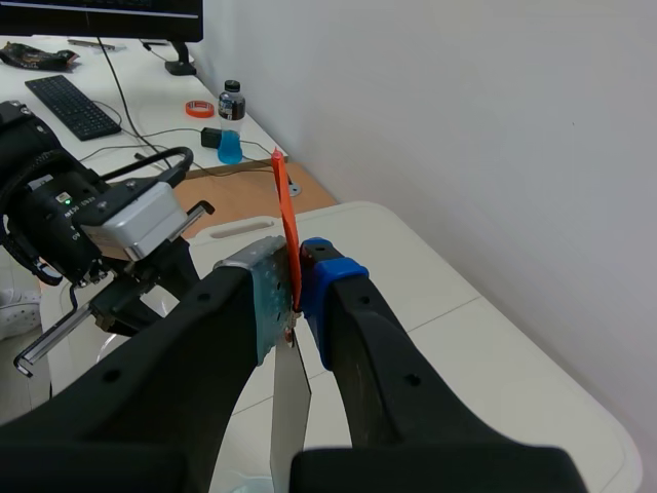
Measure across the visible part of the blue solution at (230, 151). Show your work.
True span: about 9.0 cm
Endpoints: (230, 130), (230, 163)
Span in pixels = 163 - 130 = 33 px
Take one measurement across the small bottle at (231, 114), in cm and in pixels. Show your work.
True span: about 22.6 cm
Endpoints: (230, 163), (232, 80)
Span in pixels = sqrt((232 - 230)^2 + (163 - 80)^2) = 83 px
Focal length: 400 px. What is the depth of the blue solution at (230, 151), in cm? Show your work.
Distance = focal length * true span / span in pixels = 400 * 9.0 / 33 = 109.1 cm
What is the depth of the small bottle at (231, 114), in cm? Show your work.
Distance = focal length * true span / span in pixels = 400 * 22.6 / 83 = 108.9 cm
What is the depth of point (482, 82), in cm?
65.6
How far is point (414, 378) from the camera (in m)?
0.066
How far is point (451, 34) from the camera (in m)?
0.680
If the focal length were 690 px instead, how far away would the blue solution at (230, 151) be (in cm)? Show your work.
Distance = focal length * true span / span in pixels = 690 * 9.0 / 33 = 188.2 cm
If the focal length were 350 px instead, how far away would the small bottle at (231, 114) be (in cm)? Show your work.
Distance = focal length * true span / span in pixels = 350 * 22.6 / 83 = 95.3 cm
